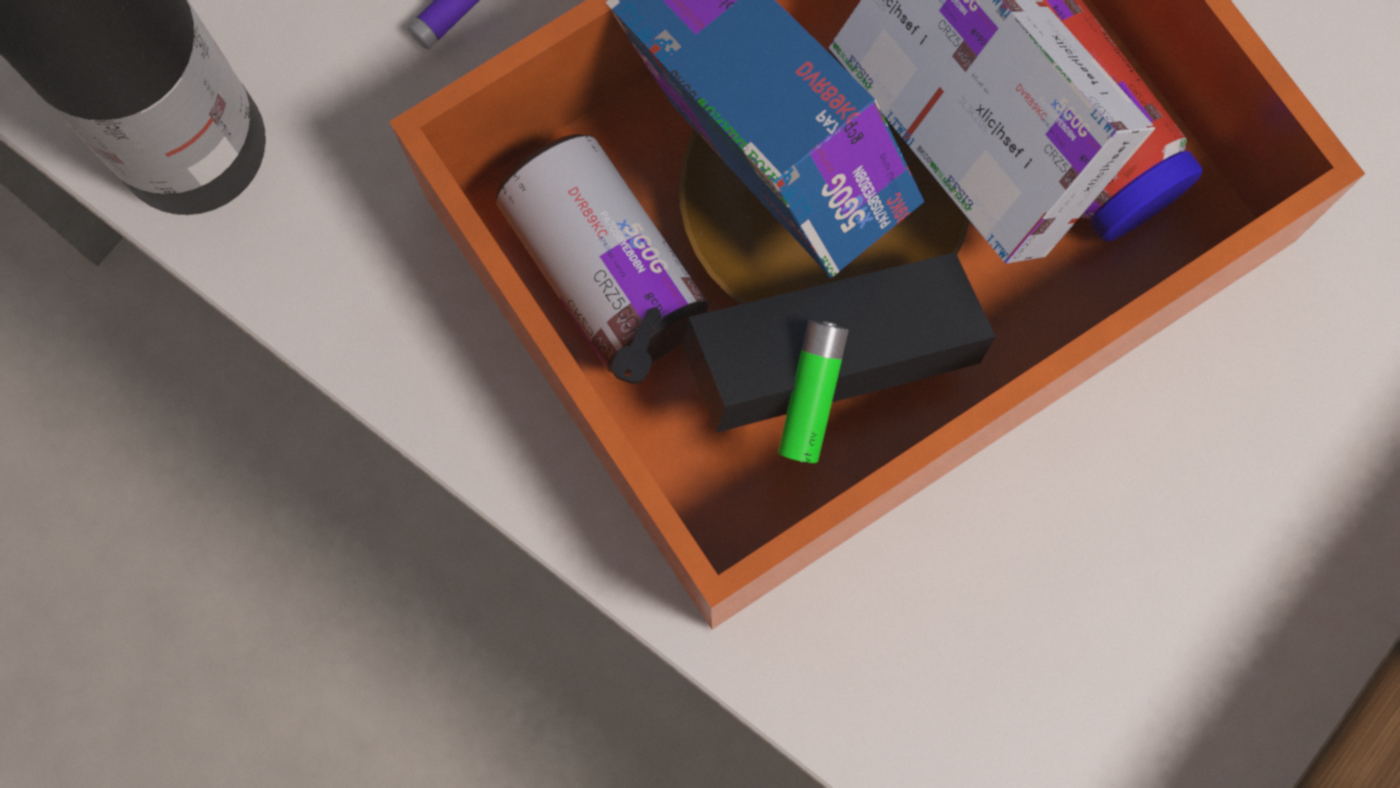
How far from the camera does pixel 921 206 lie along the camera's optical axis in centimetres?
107.7

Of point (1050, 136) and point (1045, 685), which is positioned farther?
point (1045, 685)

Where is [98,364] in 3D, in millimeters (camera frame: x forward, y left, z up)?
(1797, 570, 28)

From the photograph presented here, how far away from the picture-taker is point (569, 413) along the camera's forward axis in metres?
1.06

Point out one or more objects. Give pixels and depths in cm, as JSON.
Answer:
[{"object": "block", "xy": [879, 348], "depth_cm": 98.3}, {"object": "battery", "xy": [813, 391], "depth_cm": 95.9}]

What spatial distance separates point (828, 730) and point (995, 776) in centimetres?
9.3

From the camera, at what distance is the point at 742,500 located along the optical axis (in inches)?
41.40

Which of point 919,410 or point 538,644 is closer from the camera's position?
point 919,410

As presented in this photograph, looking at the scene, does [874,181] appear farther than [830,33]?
No

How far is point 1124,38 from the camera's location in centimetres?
110.1

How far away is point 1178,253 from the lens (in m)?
1.08

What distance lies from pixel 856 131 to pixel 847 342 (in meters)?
0.12

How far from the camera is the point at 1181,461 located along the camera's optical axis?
1057 mm

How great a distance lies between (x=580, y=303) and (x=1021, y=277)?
25.4cm

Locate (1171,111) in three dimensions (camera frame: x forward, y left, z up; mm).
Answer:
(1098, -273, 163)

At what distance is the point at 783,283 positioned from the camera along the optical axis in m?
1.07

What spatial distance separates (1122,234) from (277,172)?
48.5 cm

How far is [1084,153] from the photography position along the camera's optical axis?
3.103ft
